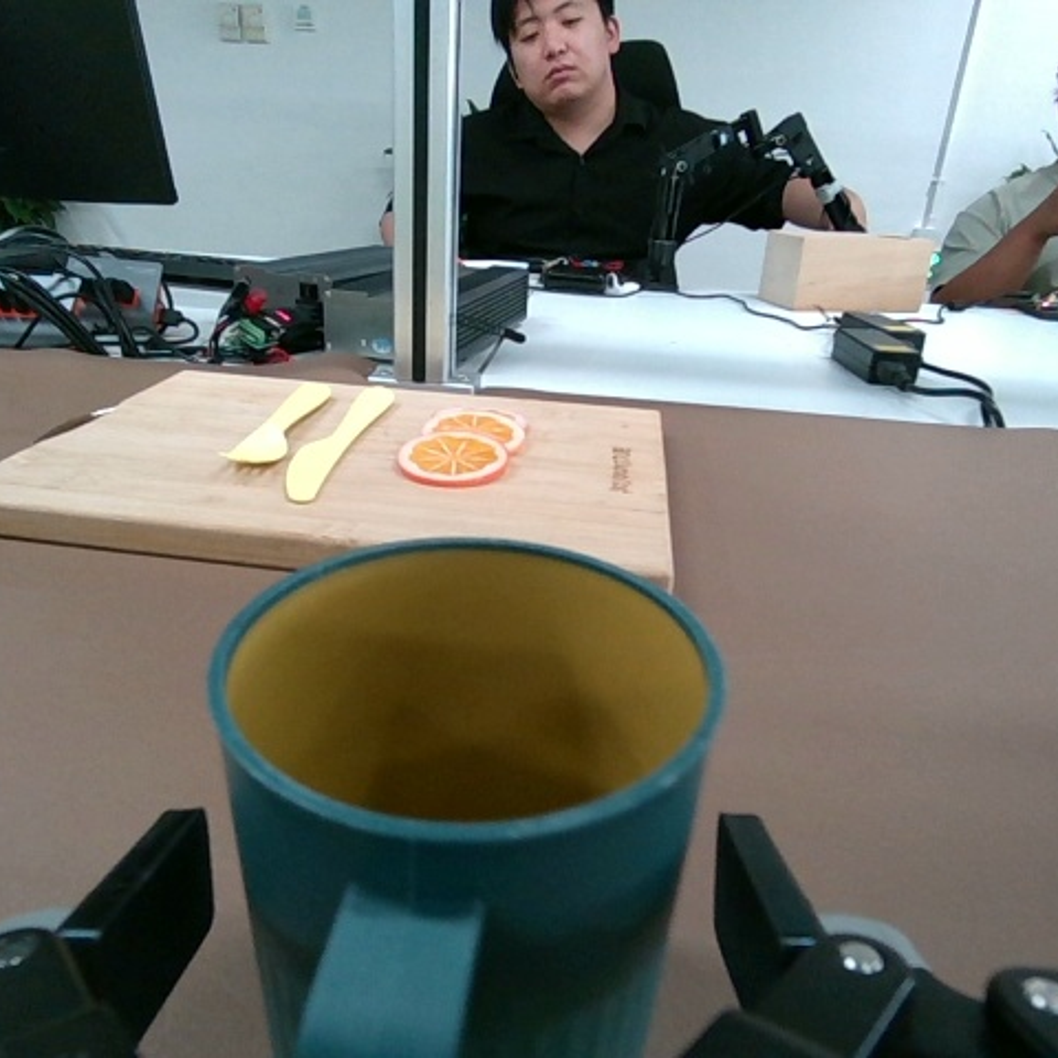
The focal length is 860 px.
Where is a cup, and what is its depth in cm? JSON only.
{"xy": [468, 726], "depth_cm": 16.5}
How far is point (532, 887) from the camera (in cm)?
10.6
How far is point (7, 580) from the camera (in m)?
0.347
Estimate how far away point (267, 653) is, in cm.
13.9
